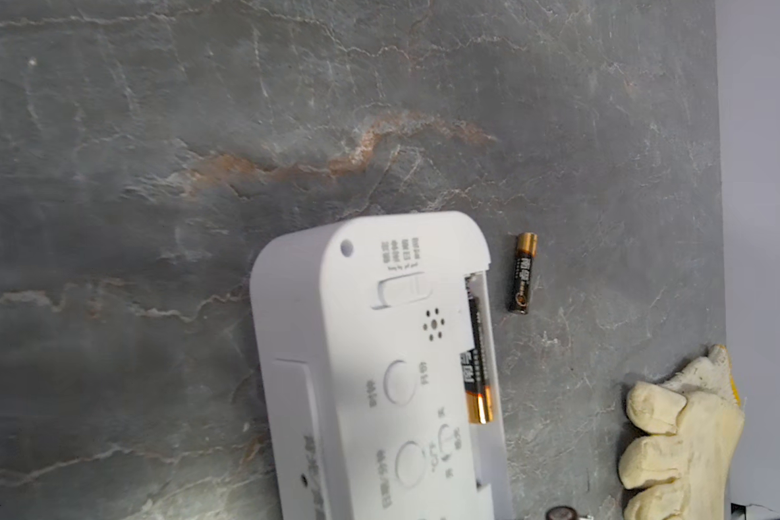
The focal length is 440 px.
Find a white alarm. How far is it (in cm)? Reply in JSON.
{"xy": [369, 294], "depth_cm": 12.1}
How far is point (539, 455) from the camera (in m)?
0.26
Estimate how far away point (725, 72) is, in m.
0.59
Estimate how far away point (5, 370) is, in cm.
10.8
